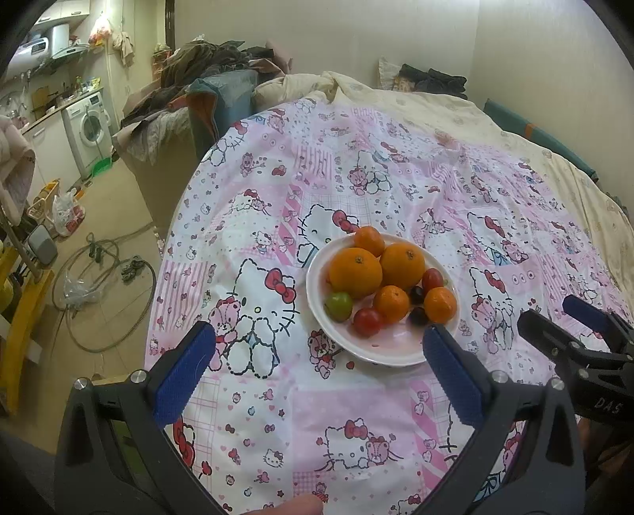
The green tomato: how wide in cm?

3.2

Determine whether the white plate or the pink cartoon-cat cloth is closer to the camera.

white plate

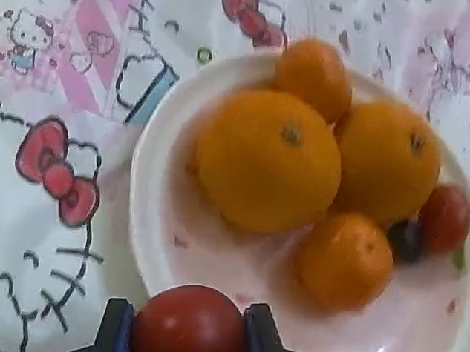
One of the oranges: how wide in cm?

6.5

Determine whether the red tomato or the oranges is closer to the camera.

red tomato

